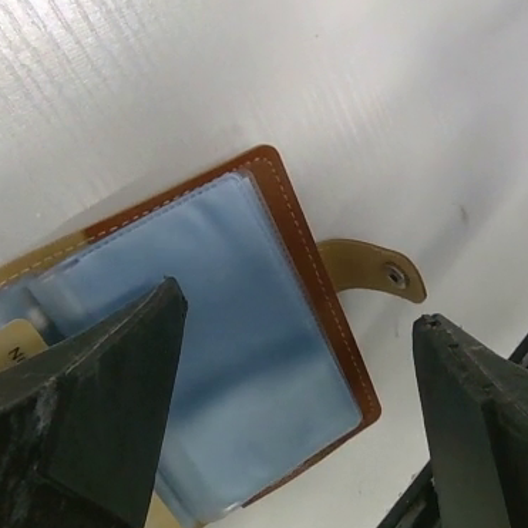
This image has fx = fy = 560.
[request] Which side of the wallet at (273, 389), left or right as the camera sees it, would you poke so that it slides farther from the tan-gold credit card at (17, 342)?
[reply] left
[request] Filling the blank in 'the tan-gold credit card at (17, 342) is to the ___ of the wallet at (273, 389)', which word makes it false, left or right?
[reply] right
